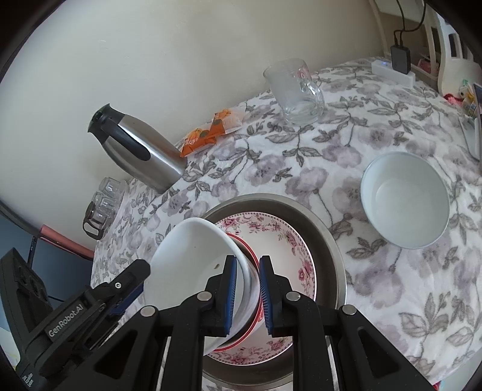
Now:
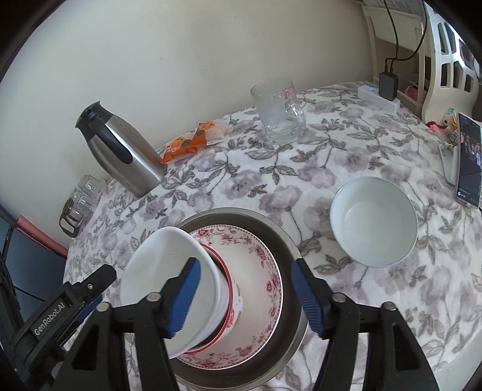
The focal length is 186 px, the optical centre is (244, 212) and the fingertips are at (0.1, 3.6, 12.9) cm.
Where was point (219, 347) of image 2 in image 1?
[250, 341]
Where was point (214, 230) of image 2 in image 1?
[241, 219]
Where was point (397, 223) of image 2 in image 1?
[429, 200]
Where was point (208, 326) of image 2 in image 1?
[239, 321]
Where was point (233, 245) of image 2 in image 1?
[262, 233]
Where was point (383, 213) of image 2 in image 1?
[414, 190]
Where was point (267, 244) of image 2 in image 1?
[298, 229]
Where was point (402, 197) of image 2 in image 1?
[432, 172]
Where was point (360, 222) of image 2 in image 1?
[391, 201]
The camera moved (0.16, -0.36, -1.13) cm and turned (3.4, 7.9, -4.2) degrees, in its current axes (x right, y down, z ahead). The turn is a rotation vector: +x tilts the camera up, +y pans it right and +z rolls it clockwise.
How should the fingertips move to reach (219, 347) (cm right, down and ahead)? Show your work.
Same point in image 1: (250, 341)
Lens distortion: too large to triangulate
Estimated depth: about 16.9 cm
Right of the camera: about -2.9 cm
Down from the camera: about 15.4 cm
Offset = (right, down, depth) - fingertips = (-2.9, 15.4, 16.9) - (0.1, 3.6, 12.9) = (-3.0, 11.8, 4.0) cm
Between the fingers? no
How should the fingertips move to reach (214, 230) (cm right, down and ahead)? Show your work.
Same point in image 1: (241, 219)
Lens distortion: small
With the camera's turn undone = (241, 219) rotated by (-3.4, -7.9, 4.2) degrees = (214, 229)
Disparity in y = 229 - 230 = -1 px, too small to triangulate
Estimated depth: about 24.2 cm
Right of the camera: about -3.9 cm
Down from the camera: about 2.5 cm
Offset = (right, down, depth) - fingertips = (-3.9, 2.5, 24.2) - (0.1, 3.6, 12.9) = (-4.0, -1.1, 11.3) cm
Between the fingers? no
